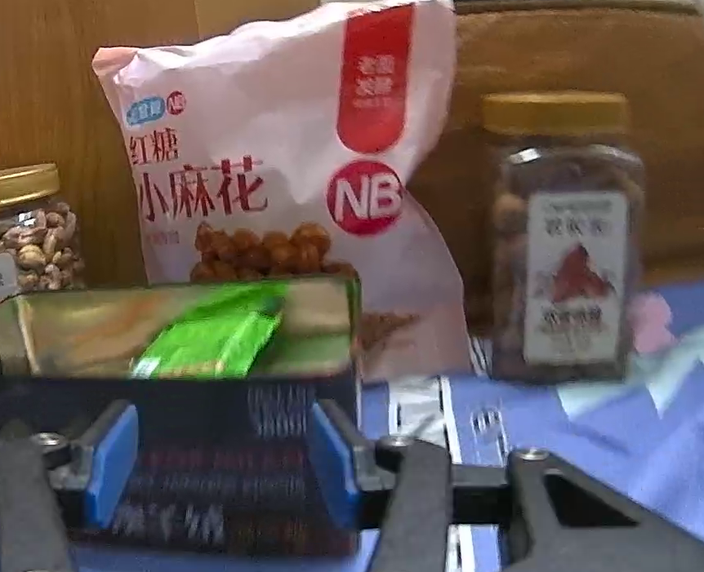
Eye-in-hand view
Q1. Depth to pixel (590, 388), please.
A1. 0.324 m

Q2. Tell me: the green packet at (215, 343) or pixel (391, 339), which is nearer the camera?
A2. the green packet at (215, 343)

Q3. Tell me the distance from the viewpoint to pixel (629, 450).
A3. 0.265 m

Q4. which is nearer, pixel (663, 437) or pixel (477, 193)
A4. pixel (663, 437)

Q5. Less than 0.2 m between the lens and pixel (473, 76)?
A5. no

Q6. Pixel (106, 401) — depth?
A6. 0.206 m

